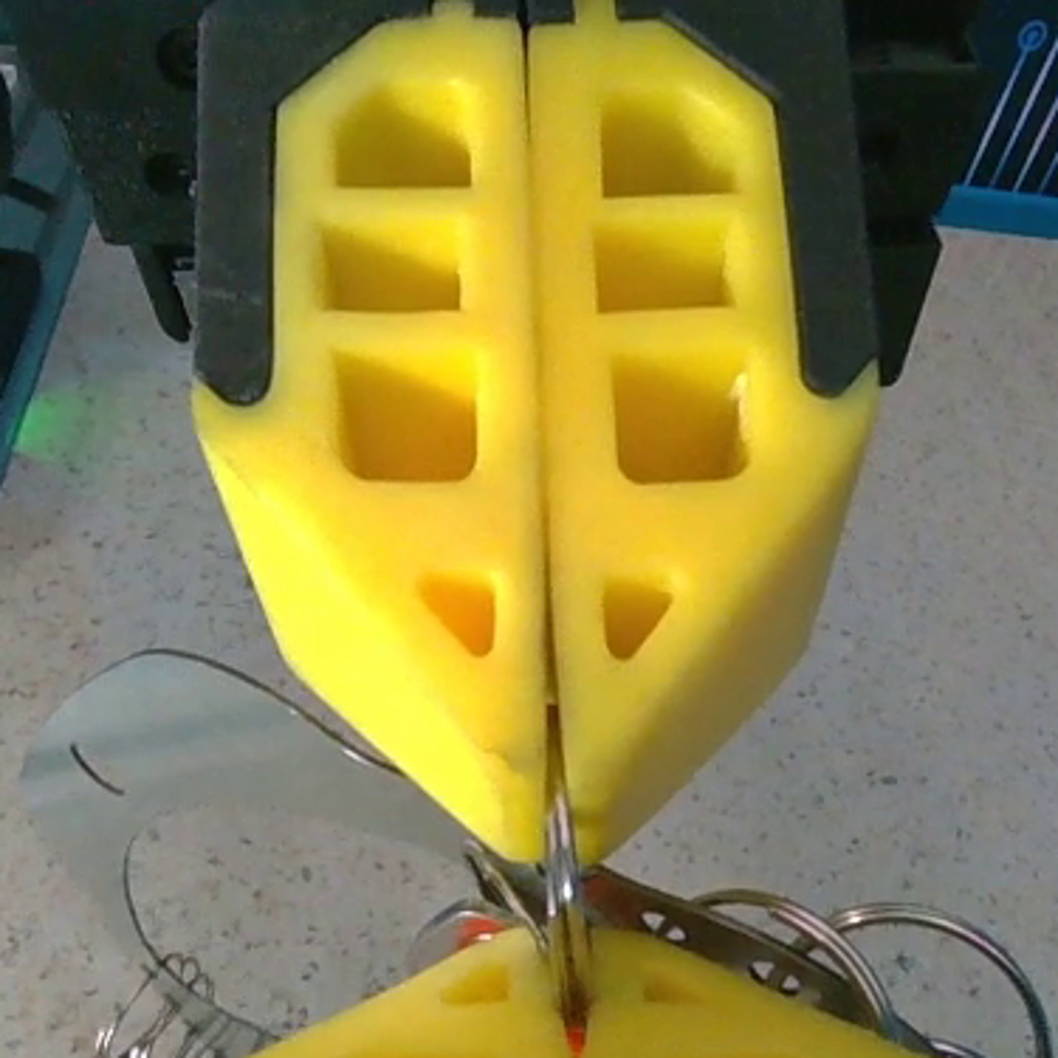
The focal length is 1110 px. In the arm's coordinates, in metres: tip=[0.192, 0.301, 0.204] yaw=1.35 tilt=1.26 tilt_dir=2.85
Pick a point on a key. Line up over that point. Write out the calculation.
Key: at (565, 932)
Going straight down, the gripper lands at: (579, 991)
Gap right in the image ~ -0.004 m
Gap up in the image ~ -0.004 m
Image right, in the arm's axes = (cos(yaw), sin(yaw)) = (cos(1.35), sin(1.35)) = (0.219, 0.976)
Image up, in the arm's axes = (-sin(yaw), cos(yaw)) = (-0.976, 0.219)
Move = gap right * image right + gap up * image up = -0.004 * (0.219, 0.976) + (-0.004) * (-0.976, 0.219) = (0.003, -0.005) m
Target = tip + move = (0.192, 0.301) + (0.003, -0.005) = (0.195, 0.296) m
Length of the move = sqrt(0.003**2 + (-0.005)**2) = 0.006 m
Lined up to begin with (within 0.02 m)? 0.006 < 0.02, so yes
